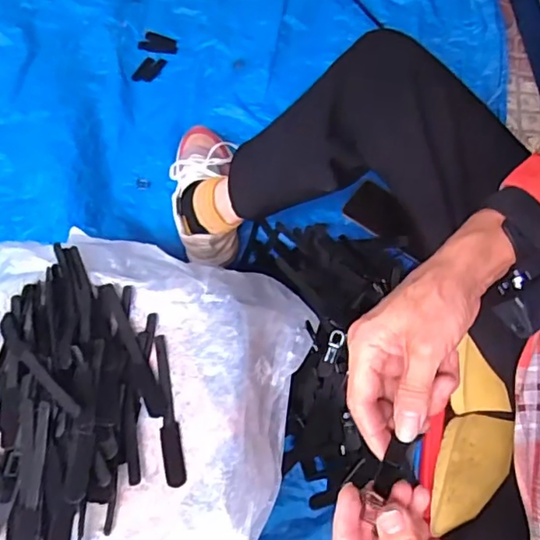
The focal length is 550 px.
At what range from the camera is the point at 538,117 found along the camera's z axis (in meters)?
0.940

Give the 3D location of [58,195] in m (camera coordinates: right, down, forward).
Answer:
(-0.323, -0.118, 0.908)

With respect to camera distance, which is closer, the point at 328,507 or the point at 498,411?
the point at 498,411

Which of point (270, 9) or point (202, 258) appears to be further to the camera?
point (270, 9)

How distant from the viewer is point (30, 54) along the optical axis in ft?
3.421

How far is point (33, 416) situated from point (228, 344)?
18.4 centimetres

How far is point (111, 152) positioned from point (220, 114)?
7.53 inches

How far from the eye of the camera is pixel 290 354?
0.648 metres

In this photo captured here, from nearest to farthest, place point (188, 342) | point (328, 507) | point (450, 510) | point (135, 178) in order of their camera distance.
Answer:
point (450, 510), point (188, 342), point (328, 507), point (135, 178)

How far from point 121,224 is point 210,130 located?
20.7 centimetres

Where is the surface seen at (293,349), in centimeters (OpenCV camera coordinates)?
(3.0, 9.2, 64.8)

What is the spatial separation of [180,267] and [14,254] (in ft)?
0.585

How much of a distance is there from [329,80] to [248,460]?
0.390 meters

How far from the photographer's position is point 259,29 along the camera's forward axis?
1025 millimetres

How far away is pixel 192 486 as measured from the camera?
0.532 m

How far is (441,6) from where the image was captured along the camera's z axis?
3.310ft

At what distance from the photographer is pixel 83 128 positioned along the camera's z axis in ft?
3.141

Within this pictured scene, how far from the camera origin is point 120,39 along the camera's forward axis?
3.345ft

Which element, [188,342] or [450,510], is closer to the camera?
[450,510]

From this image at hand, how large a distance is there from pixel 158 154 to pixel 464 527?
737mm

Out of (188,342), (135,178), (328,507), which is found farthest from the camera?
(135,178)

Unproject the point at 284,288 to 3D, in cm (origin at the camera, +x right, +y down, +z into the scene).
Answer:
(2.0, 2.3, 70.0)

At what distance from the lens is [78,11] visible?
104.9cm
